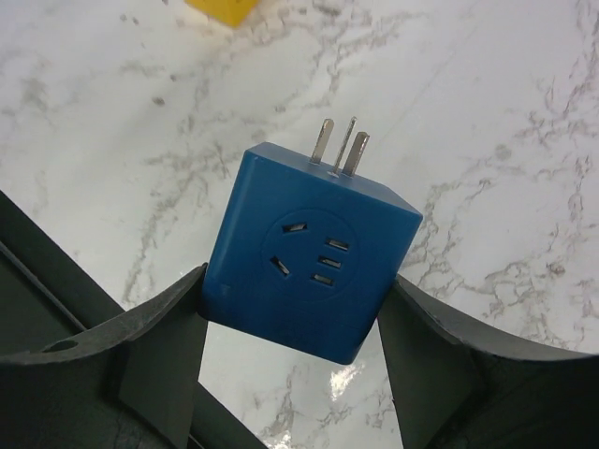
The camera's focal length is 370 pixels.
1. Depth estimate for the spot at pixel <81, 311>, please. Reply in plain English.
The camera is 274 mm from the spot at pixel <81, 311>.
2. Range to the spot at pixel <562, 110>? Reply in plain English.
It's roughly 293 mm from the lens.
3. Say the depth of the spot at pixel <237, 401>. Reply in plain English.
Estimated at 253 mm.
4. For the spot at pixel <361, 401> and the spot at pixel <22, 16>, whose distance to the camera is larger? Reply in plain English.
The spot at pixel <22, 16> is the farther one.
